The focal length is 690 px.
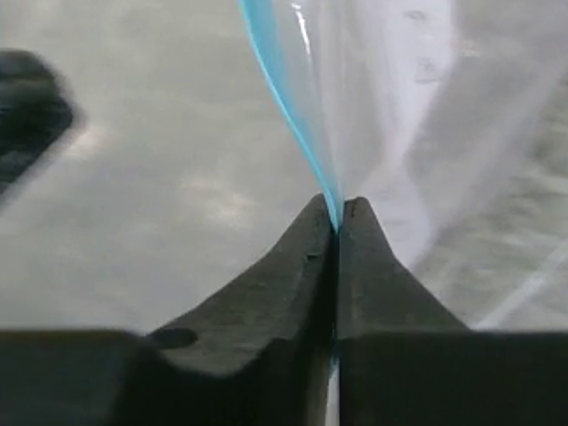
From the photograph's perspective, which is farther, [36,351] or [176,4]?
[176,4]

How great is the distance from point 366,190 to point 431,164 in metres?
0.037

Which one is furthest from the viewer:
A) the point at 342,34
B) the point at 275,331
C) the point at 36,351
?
the point at 342,34

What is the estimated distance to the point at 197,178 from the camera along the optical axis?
377mm

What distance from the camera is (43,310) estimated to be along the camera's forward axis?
1.322 feet

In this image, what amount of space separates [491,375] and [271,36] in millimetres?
338

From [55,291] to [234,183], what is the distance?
116 millimetres

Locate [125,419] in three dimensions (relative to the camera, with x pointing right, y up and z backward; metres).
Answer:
(-0.008, -0.010, -0.036)

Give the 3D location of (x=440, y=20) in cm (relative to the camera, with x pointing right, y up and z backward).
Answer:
(8.0, 9.9, -34.1)

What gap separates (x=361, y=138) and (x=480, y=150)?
0.208ft

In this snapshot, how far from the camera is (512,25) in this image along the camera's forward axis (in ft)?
1.112

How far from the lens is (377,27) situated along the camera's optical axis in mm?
346

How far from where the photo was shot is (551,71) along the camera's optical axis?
34.2 centimetres

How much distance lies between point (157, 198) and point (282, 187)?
0.221 feet

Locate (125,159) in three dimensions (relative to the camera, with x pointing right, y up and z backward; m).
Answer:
(-0.083, 0.029, -0.379)

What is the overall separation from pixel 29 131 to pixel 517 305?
0.304 meters

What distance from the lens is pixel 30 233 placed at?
394mm

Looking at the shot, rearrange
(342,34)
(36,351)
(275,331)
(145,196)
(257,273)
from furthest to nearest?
(145,196)
(342,34)
(257,273)
(275,331)
(36,351)

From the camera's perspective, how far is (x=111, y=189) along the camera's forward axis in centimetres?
38.3

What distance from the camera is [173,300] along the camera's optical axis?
393 millimetres

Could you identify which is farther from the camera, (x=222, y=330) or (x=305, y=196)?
(x=305, y=196)

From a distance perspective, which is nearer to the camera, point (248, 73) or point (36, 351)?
point (36, 351)

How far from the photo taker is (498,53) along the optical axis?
34.3 cm
